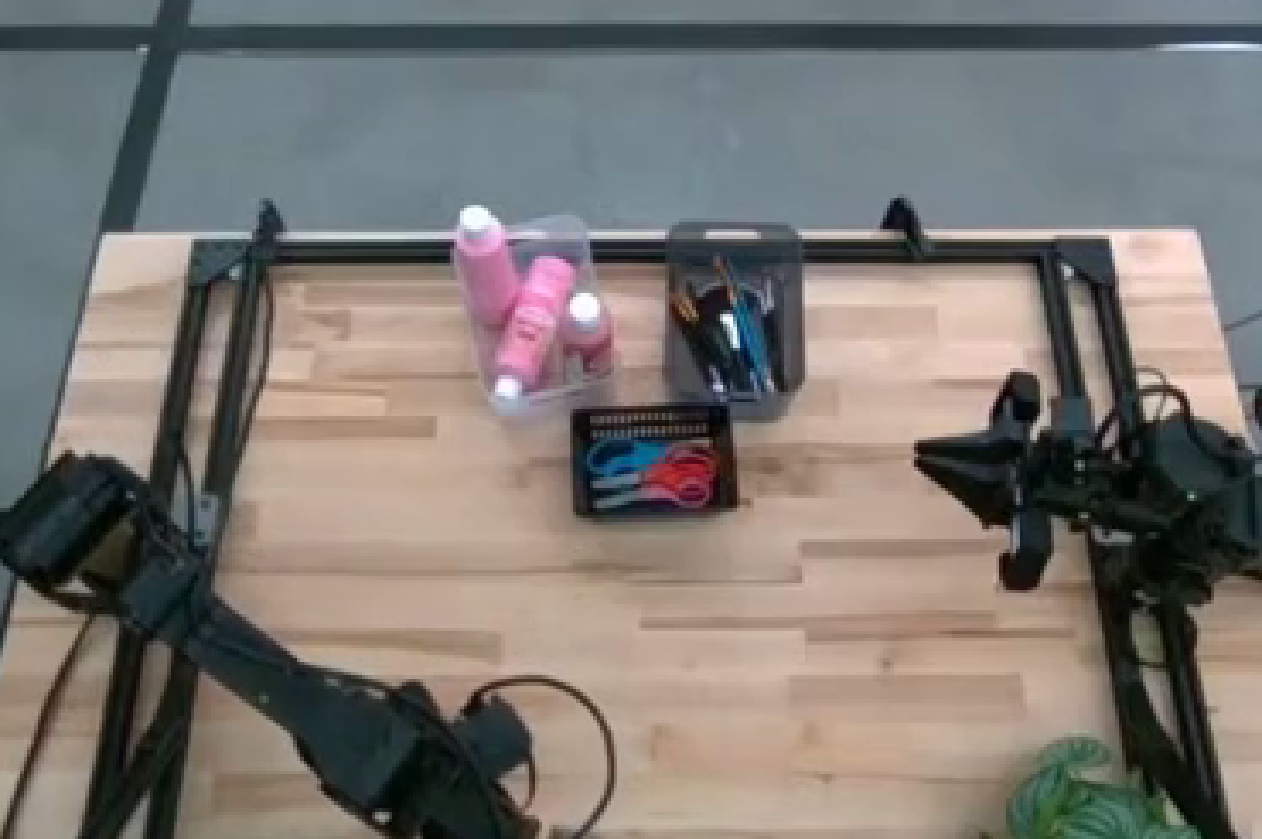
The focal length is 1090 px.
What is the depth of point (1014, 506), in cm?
84.7
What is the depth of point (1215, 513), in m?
0.822
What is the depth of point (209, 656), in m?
0.657
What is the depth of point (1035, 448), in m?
0.881
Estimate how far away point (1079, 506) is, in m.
0.854
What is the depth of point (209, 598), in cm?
65.6
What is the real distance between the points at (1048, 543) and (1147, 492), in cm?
9.1
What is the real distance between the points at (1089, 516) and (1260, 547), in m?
0.127
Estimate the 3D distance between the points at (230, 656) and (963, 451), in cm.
57.6
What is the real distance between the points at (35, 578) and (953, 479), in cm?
65.5
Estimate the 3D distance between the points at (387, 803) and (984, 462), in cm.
53.3
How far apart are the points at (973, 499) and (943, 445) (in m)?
0.050
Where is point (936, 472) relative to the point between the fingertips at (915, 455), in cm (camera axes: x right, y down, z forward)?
1.3, 1.3, -1.2
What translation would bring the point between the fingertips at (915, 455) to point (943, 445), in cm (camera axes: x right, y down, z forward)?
2.2, -0.8, -0.2
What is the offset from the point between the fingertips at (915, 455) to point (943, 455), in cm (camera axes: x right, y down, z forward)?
2.4, 0.0, 0.7
